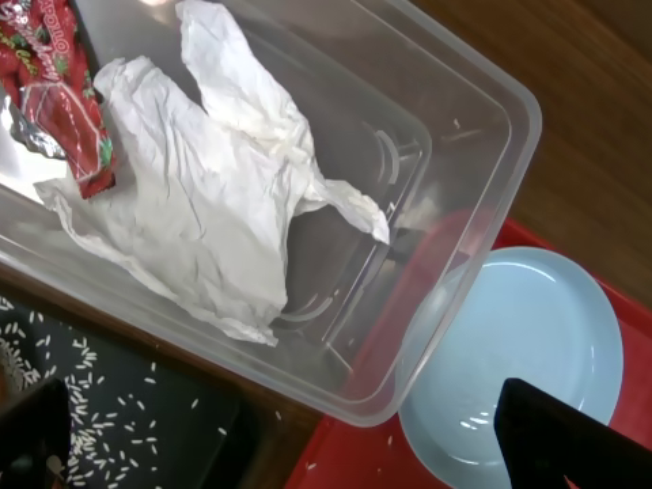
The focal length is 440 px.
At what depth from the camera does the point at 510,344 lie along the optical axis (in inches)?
13.74

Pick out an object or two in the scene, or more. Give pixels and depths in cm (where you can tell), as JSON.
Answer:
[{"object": "clear tub", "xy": [448, 101]}, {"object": "white napkin", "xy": [205, 178], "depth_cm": 26.6}]

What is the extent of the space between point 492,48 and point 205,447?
1.154ft

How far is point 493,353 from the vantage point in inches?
13.61

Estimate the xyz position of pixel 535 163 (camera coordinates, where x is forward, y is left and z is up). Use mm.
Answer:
(352, -160, 62)

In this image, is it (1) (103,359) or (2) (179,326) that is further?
(1) (103,359)

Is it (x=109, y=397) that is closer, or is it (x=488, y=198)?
(x=488, y=198)

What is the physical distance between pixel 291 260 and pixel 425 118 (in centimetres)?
13.4

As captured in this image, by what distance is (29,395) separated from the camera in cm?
7.7

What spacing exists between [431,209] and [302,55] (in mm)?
132

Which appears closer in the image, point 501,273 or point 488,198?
point 488,198

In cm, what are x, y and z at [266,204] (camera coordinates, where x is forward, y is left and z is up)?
(26.0, 3.6, 2.4)

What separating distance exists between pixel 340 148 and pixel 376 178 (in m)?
0.033

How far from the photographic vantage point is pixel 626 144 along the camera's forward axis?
37.5cm

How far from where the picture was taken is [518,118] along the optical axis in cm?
23.0

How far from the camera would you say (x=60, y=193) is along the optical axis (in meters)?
0.220

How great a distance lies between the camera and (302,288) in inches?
11.89

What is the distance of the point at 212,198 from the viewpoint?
268 millimetres
